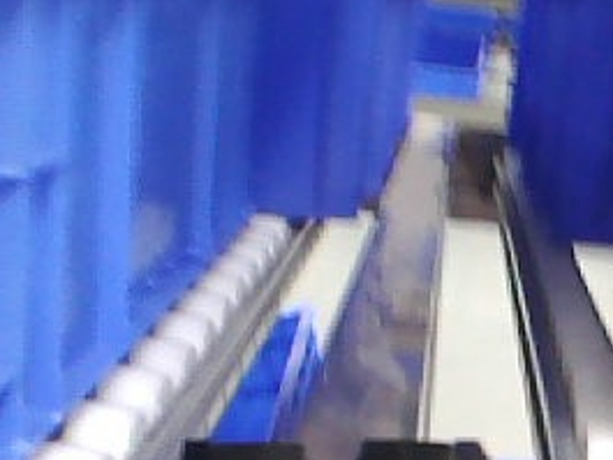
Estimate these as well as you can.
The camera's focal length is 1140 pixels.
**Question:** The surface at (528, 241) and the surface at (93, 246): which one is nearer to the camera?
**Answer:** surface at (93, 246)

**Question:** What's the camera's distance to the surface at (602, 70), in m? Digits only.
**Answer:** 0.618

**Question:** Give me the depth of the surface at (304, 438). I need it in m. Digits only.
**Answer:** 0.328

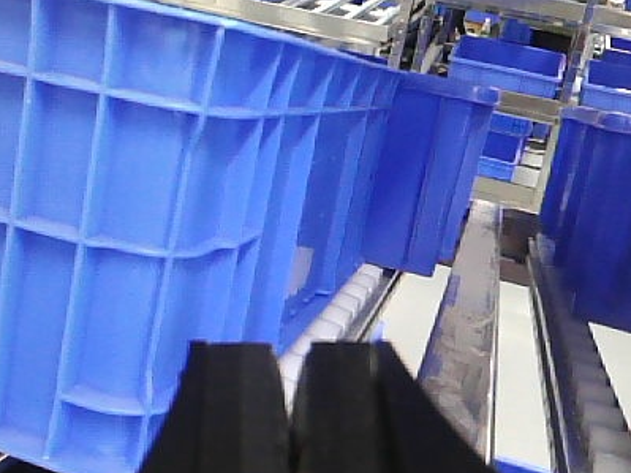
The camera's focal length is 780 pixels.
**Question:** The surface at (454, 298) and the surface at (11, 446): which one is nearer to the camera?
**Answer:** surface at (11, 446)

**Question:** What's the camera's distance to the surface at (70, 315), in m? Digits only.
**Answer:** 0.251

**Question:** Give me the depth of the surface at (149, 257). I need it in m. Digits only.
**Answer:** 0.250

